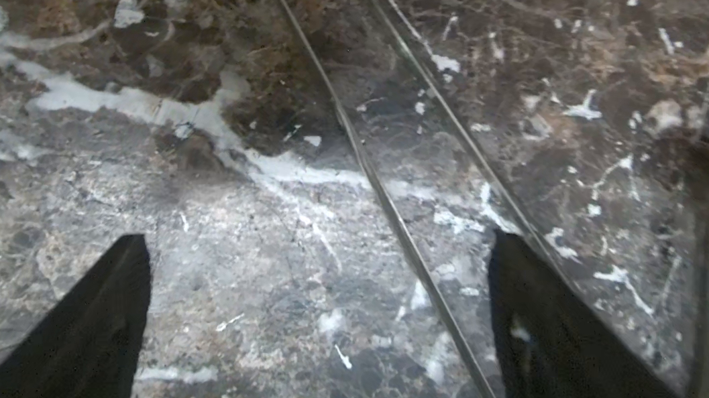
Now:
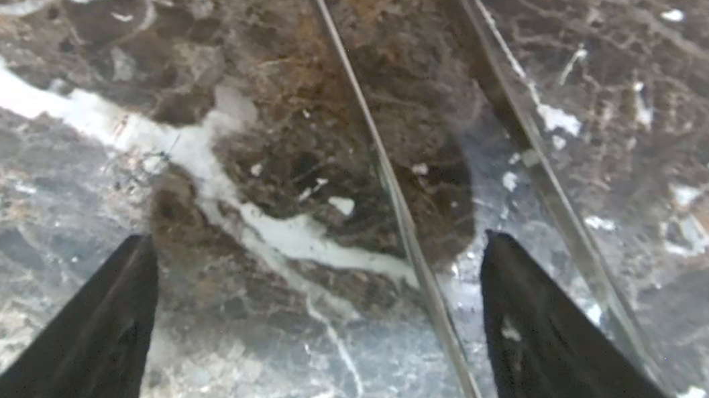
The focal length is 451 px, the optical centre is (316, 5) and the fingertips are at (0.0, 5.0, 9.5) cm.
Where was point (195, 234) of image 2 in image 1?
[216, 176]
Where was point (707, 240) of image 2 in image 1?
[549, 129]
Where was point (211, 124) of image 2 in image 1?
[219, 98]
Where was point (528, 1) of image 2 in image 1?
out of view
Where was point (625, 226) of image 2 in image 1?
[497, 127]
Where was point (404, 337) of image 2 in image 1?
[364, 225]
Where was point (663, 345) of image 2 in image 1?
[531, 202]
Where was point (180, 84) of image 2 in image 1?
[195, 73]
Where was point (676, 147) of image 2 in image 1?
[521, 71]
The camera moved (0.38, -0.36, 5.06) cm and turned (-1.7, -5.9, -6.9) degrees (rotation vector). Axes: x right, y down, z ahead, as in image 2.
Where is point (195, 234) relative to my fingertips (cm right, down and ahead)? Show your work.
In image 1: (216, 176)
Lens distortion: small
Without the rotation = (216, 176) rotated by (1.7, 5.9, 6.9) degrees = (246, 148)
Parallax in y = 148 - 234 = -86 px
Pixels from centre = 148 - 5 = 143 px
Depth = (focal length · move down - pixels from centre · move ahead) / parallax = (451 · (-0.36) - 143 · 5.06) / (-86) = (-162.36 - 723.58) / (-86) = -885.94 / (-86) = 10.3 cm
Right of the camera ≈ -2.8 cm
Down from the camera ≈ 4.9 cm
From the fingertips = (right, down, depth) - fingertips = (-2.8, 4.9, 10.3) - (0.0, 5.0, 9.5) = (-2.8, -0.1, 0.8) cm
Would the fingertips close on that exact spot? maybe
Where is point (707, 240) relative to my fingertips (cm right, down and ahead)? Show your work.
In image 1: (549, 129)
Lens distortion: small
Without the rotation = (549, 129) rotated by (1.7, 5.9, 6.9) degrees = (592, 153)
Parallax in x = 592 - 707 = -115 px
Pixels from centre = 592 - 316 = 276 px
Depth = (focal length · move right - pixels from centre · move ahead) / parallax = (451 · 0.38 - 276 · 5.06) / (-115) = (171.38 - 1396.56) / (-115) = -1225.18 / (-115) = 10.7 cm
Right of the camera ≈ 9.3 cm
Down from the camera ≈ 5.2 cm
From the fingertips = (right, down, depth) - fingertips = (9.3, 5.2, 10.7) - (0.0, 5.0, 9.5) = (9.3, 0.2, 1.2) cm
Would the fingertips close on that exact spot? no
